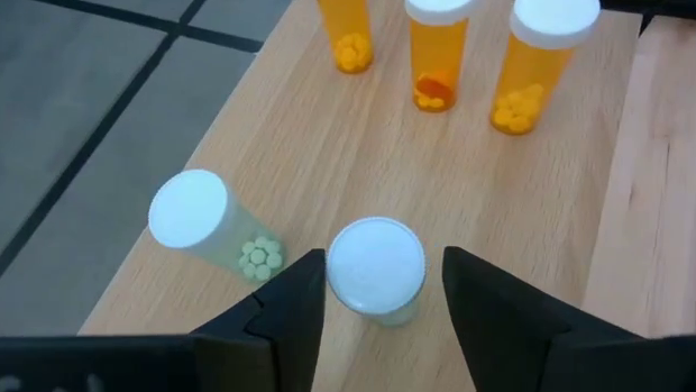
**Question:** What depth would a depth sensor at the camera report for the shelf at (525, 209)?
**Answer:** 0.5 ft from the camera.

**Question:** Tell me the distance between the camera and the teal medicine bottle at (374, 271).
**Answer:** About 0.3 ft.

**Question:** Roughly how far is the teal medicine bottle at (374, 271) from pixel (293, 20) in the actual scene?
**Answer:** Around 0.6 ft.

**Question:** Order pixel (293, 20) and pixel (110, 121) by distance to the camera: which is closest?
**Answer:** Pixel (293, 20).

